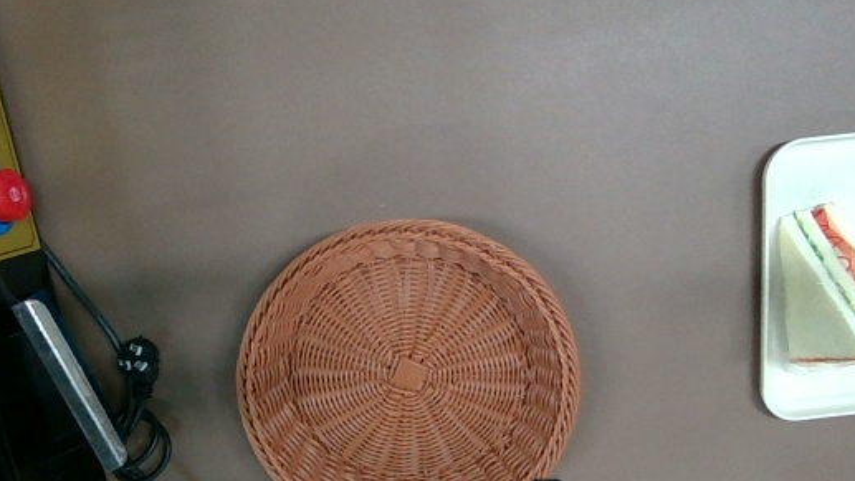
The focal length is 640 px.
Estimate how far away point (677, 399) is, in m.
0.61
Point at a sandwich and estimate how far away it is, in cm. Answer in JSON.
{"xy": [842, 321], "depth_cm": 51.5}
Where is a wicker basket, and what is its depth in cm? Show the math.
Position in the image: (409, 362)
Endpoints: (238, 380), (577, 380)
Apparent size = 577 - 238 = 339 px
Actual size ≈ 28.7 cm
Distance = focal length * actual size / apparent size = 640 * 28.7 / 339 = 54.2 cm
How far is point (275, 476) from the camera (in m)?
0.56
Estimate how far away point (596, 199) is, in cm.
57.0
